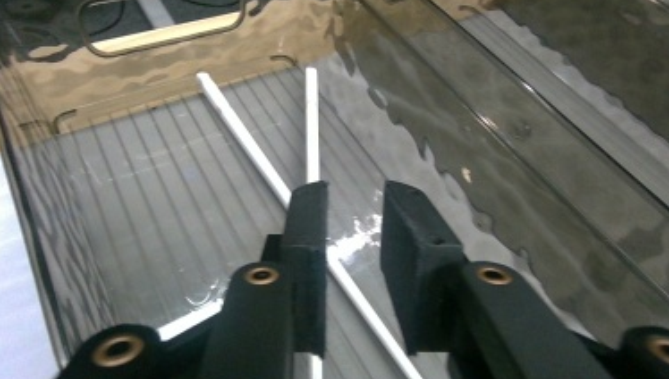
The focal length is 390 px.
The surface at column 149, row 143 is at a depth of 21 cm.
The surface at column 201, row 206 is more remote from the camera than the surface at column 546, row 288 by 3 cm.
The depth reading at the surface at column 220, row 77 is 24 cm.
